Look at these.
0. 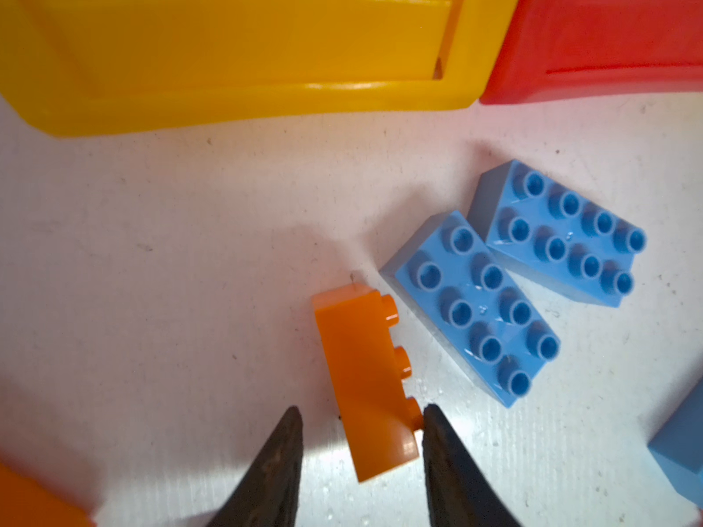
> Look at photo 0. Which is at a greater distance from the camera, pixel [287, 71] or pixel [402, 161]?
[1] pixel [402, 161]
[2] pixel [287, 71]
[1] pixel [402, 161]
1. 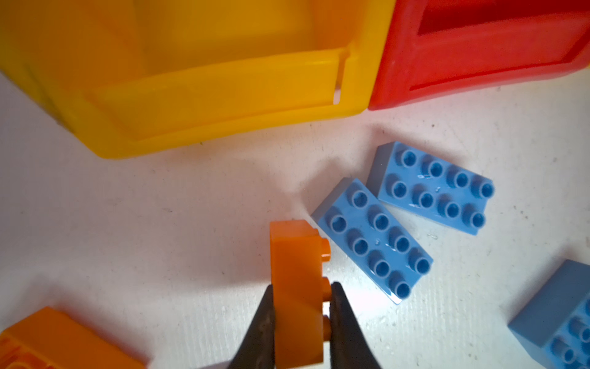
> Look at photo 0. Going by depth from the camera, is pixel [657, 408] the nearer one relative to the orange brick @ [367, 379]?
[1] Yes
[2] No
[2] No
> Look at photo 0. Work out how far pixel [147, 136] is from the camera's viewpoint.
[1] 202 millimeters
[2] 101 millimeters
[2] 101 millimeters
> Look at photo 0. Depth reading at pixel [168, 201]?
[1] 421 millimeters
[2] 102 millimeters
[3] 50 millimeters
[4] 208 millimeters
[2] 102 millimeters
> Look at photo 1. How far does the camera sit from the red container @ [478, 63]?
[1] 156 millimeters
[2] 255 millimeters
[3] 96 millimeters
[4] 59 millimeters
[3] 96 millimeters
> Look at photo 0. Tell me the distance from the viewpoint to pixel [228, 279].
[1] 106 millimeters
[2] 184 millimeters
[1] 106 millimeters
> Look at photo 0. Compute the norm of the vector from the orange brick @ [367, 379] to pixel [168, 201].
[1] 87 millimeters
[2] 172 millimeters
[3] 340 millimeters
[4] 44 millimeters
[1] 87 millimeters
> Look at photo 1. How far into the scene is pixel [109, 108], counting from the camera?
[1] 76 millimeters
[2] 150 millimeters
[1] 76 millimeters
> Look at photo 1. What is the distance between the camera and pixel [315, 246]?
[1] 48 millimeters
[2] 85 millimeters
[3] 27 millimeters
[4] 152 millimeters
[2] 85 millimeters
